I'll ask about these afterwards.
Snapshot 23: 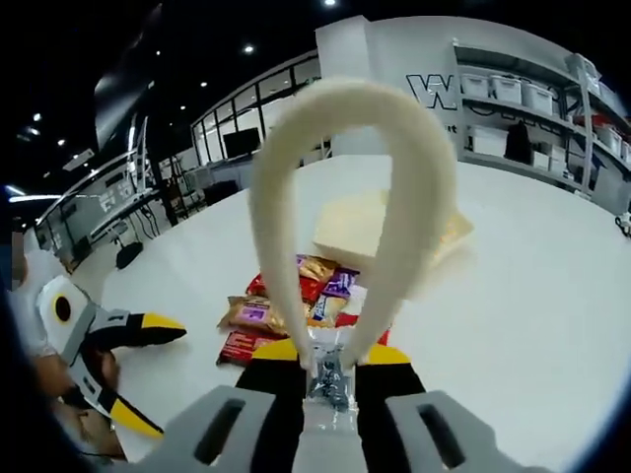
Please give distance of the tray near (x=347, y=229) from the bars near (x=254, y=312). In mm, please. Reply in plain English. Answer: The straight-line distance between the tray near (x=347, y=229) and the bars near (x=254, y=312) is 176 mm.
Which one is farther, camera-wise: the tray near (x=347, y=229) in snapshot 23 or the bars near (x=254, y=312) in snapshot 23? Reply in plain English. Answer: When the tray near (x=347, y=229) in snapshot 23 and the bars near (x=254, y=312) in snapshot 23 are compared by camera distance, the farther is the tray.
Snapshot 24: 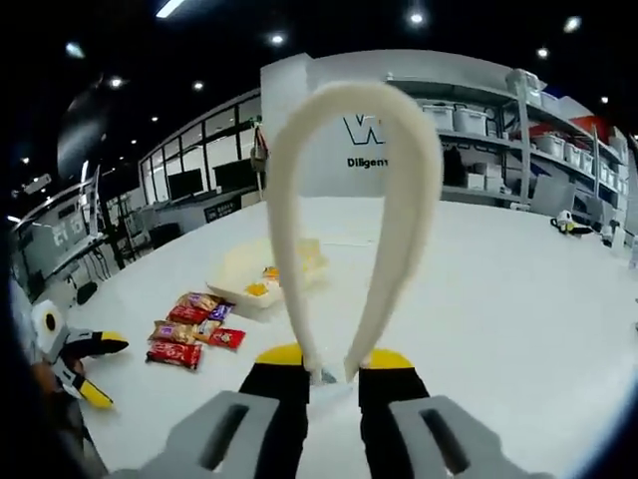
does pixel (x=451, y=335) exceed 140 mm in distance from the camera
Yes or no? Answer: Yes.
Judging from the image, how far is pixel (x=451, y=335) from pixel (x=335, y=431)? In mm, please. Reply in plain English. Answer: Pixel (x=451, y=335) and pixel (x=335, y=431) are 164 mm apart.
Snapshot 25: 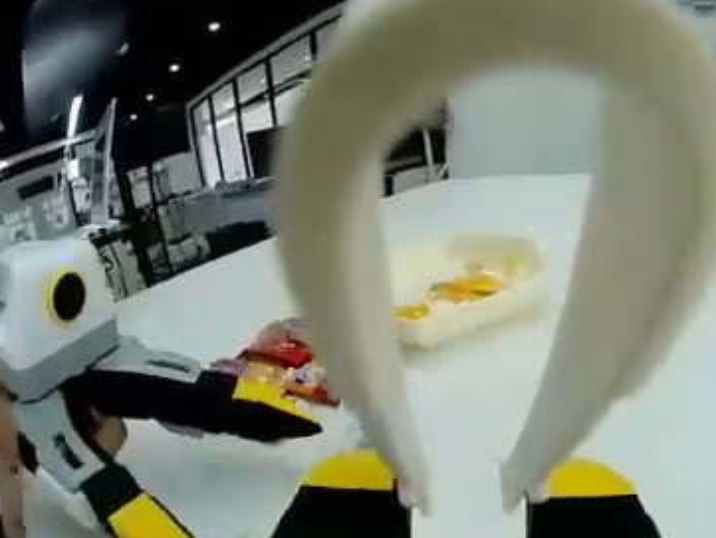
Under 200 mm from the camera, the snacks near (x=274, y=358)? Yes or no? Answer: No.
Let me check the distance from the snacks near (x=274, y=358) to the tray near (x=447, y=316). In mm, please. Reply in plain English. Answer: The vector from the snacks near (x=274, y=358) to the tray near (x=447, y=316) has a length of 140 mm.
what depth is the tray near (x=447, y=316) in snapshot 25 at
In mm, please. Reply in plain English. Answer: Looking through the camera, the tray near (x=447, y=316) in snapshot 25 is about 296 mm away.
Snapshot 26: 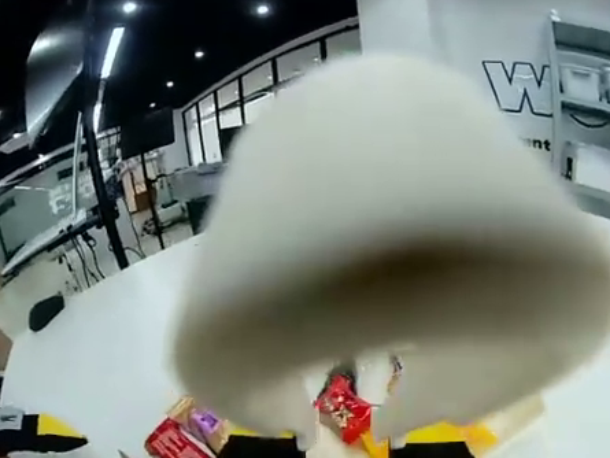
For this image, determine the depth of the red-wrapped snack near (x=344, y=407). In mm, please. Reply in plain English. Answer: The depth of the red-wrapped snack near (x=344, y=407) is 150 mm.
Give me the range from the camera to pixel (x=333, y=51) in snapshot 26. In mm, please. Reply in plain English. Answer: In camera coordinates, pixel (x=333, y=51) in snapshot 26 has a depth of 3140 mm.
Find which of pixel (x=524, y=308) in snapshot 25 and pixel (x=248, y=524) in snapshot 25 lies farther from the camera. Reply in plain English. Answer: Ranking pixel (x=524, y=308) in snapshot 25 and pixel (x=248, y=524) in snapshot 25 by depth, the farther comes out as pixel (x=524, y=308) in snapshot 25.
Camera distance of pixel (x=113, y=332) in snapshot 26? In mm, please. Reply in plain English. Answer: From the lens, pixel (x=113, y=332) in snapshot 26 is about 311 mm away.
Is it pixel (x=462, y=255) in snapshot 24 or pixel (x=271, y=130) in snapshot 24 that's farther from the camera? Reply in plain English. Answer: Of pixel (x=462, y=255) in snapshot 24 and pixel (x=271, y=130) in snapshot 24, the one farther from the camera is pixel (x=271, y=130) in snapshot 24.
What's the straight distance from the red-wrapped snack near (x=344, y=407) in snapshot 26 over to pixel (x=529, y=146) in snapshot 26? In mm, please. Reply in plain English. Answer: Taking depth into account, the red-wrapped snack near (x=344, y=407) in snapshot 26 and pixel (x=529, y=146) in snapshot 26 are 2504 mm apart.
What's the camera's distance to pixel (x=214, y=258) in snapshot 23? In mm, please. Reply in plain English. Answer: The picture puts pixel (x=214, y=258) in snapshot 23 at a depth of 293 mm.
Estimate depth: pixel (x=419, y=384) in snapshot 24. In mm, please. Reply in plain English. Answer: Pixel (x=419, y=384) in snapshot 24 appears at a camera distance of 68 mm.
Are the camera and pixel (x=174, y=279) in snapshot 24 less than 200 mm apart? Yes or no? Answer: No.
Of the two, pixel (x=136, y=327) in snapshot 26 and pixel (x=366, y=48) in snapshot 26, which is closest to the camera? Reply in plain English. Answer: Looking at pixel (x=136, y=327) in snapshot 26 and pixel (x=366, y=48) in snapshot 26, what sits nearer the lens is pixel (x=136, y=327) in snapshot 26.
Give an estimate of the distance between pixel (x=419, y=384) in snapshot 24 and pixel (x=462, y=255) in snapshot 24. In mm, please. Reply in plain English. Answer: The distance from pixel (x=419, y=384) in snapshot 24 to pixel (x=462, y=255) in snapshot 24 is 397 mm.
